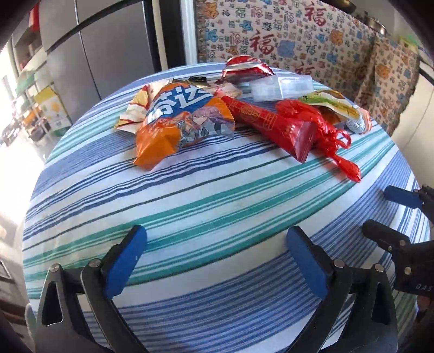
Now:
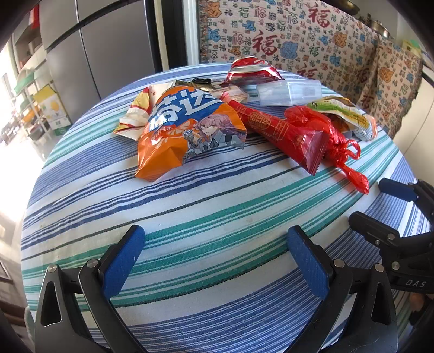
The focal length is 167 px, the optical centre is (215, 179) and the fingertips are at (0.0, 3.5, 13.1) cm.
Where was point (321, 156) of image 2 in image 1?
[310, 145]
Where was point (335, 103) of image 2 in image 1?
[324, 96]
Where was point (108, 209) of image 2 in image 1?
[108, 196]
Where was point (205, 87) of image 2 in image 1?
[200, 85]
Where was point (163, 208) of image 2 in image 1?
[159, 194]
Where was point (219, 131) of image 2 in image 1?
[209, 120]
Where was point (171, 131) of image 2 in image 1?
[166, 123]
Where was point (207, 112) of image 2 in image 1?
[199, 105]
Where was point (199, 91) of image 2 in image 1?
[193, 87]
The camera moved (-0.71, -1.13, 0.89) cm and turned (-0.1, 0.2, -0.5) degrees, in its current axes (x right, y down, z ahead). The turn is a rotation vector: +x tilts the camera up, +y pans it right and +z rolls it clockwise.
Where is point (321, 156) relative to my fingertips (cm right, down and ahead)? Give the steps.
Same point in image 1: (310, 145)
Lens distortion: too large to triangulate
Depth ≈ 13.3 cm
Right of the camera ≈ 10.0 cm
Down from the camera ≈ -2.2 cm
Offset = (right, down, depth) - fingertips = (10.0, -2.2, 13.3) - (0.0, 3.5, 13.1) = (10.0, -5.7, 0.2) cm
Between the fingers? no
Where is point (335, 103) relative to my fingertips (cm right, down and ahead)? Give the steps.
Same point in image 1: (324, 96)
Lens distortion: too large to triangulate
Depth ≈ 14.2 cm
Right of the camera ≈ 13.9 cm
Down from the camera ≈ -8.9 cm
Offset = (right, down, depth) - fingertips = (13.9, -8.9, 14.2) - (0.0, 3.5, 13.1) = (13.9, -12.4, 1.1) cm
Between the fingers? no
